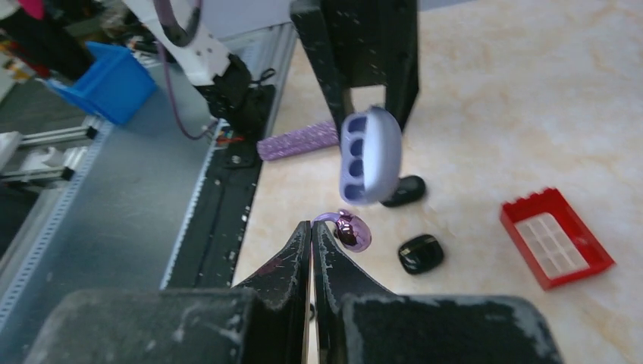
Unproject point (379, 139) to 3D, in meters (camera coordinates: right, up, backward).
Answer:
(0.035, 0.027, -0.198)

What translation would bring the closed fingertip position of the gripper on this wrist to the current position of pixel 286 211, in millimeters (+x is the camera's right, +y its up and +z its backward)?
(-51, -23, -374)

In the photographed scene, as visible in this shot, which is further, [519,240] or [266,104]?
[266,104]

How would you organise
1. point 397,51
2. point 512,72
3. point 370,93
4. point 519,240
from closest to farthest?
point 397,51 → point 519,240 → point 512,72 → point 370,93

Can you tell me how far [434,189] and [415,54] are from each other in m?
0.279

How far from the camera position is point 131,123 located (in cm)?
79.7

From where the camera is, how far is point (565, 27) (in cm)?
51.5

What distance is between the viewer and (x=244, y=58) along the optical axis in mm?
772

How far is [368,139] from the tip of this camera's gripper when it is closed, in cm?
7.9

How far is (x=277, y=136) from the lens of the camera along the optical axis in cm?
55.7

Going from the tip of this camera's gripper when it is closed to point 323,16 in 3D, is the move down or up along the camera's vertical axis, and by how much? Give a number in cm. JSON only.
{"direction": "up", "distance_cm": 12.3}

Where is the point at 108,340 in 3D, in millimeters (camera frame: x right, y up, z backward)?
(-20, -15, -31)

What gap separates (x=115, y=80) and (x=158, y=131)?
162 millimetres

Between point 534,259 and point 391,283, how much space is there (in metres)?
0.162

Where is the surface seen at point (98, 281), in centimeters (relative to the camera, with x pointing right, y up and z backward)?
(-39.8, -17.3, -57.7)

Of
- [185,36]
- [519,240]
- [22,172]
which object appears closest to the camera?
[519,240]

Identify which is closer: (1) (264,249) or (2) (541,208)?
(2) (541,208)

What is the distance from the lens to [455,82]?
0.535 meters

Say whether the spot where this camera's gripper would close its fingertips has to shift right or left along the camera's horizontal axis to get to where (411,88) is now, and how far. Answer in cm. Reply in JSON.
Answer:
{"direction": "right", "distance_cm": 6.6}

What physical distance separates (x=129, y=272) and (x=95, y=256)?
0.352 feet

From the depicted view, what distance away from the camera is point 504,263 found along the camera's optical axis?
38.4 cm

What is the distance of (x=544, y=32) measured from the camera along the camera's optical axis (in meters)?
0.524

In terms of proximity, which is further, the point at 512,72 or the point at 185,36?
the point at 512,72

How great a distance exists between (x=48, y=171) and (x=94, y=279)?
379mm

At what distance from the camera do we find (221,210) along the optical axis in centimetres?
56.3

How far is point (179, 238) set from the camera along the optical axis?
56.5 cm

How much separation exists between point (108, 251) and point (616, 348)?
29.31 inches
